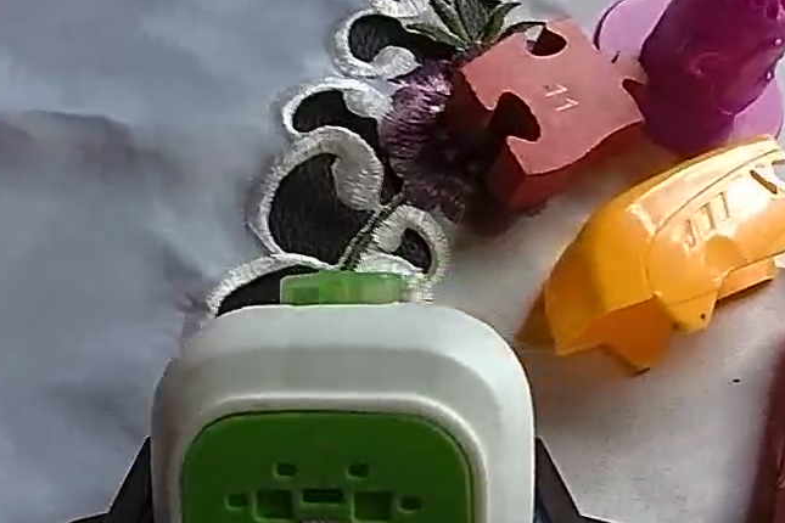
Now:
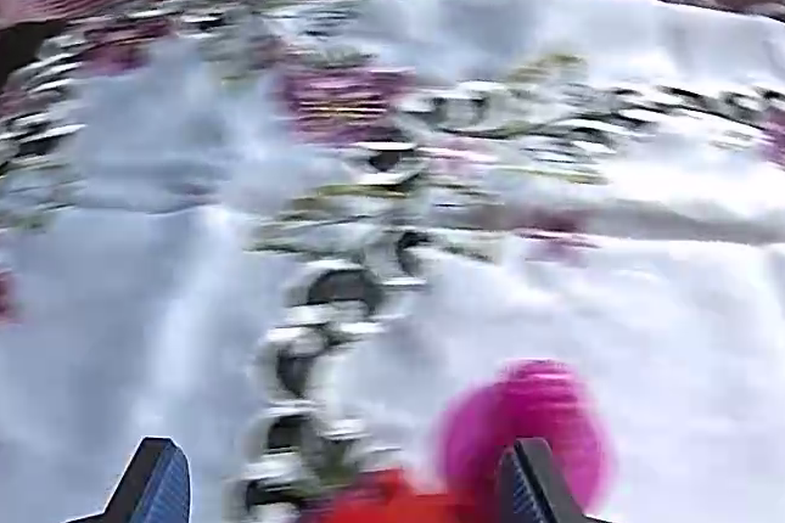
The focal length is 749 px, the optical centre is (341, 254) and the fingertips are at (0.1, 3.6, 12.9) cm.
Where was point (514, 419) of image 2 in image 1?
[697, 6]
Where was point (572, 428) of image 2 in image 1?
[780, 21]
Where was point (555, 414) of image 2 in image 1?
out of view
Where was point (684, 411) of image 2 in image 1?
out of view
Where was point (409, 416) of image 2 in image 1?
out of view
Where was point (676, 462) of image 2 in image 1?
out of view
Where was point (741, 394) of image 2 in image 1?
out of view
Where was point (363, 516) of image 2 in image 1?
[514, 66]
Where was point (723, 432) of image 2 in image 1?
out of view
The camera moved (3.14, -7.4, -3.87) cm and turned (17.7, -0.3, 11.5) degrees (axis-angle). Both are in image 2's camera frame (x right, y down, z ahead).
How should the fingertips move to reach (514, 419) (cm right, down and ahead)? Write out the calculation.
Same point in image 1: (697, 6)
Lens distortion: too large to triangulate
Depth by eye ~ 19.9 cm
Right of the camera ~ 4.8 cm
Down from the camera ~ 4.5 cm
Offset = (right, down, depth) - fingertips = (4.8, 4.5, 19.9) - (0.1, 3.6, 12.9) = (4.7, 0.9, 7.0) cm
Between the fingers? no
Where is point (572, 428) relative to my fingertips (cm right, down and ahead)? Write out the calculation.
Same point in image 1: (780, 21)
Lens distortion: too large to triangulate
Depth by eye ~ 19.7 cm
Right of the camera ~ 6.4 cm
Down from the camera ~ 4.8 cm
Offset = (right, down, depth) - fingertips = (6.4, 4.8, 19.7) - (0.1, 3.6, 12.9) = (6.3, 1.2, 6.8) cm
Between the fingers? no
